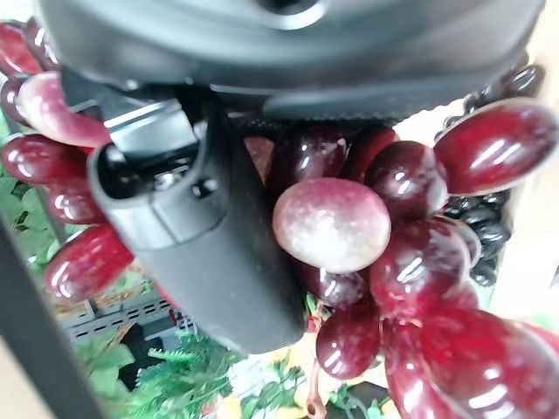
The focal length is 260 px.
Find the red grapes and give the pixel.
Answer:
[331,223]

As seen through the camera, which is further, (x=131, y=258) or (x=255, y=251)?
(x=131, y=258)

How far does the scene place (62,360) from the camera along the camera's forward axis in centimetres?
10.9

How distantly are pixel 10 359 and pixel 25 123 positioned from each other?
8.4 cm

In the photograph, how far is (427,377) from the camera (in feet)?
0.230

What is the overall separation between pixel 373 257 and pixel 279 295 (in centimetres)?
2.9

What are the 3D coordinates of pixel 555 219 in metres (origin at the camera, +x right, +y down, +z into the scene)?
(0.207, 0.001, 0.194)

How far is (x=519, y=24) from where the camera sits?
0.135ft

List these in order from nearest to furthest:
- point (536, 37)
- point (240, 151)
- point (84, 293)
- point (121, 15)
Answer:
1. point (121, 15)
2. point (240, 151)
3. point (84, 293)
4. point (536, 37)

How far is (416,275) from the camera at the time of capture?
2.68 inches

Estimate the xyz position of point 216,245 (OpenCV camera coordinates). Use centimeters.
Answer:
(-1.4, 0.6, 6.0)

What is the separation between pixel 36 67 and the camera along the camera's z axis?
0.263 feet

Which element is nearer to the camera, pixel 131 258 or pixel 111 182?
pixel 111 182

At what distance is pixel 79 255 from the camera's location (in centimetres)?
8.9

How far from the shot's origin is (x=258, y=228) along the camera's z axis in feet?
0.220

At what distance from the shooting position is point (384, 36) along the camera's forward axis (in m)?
0.042

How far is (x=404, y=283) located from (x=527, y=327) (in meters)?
0.030

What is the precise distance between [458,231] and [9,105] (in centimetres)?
14.5
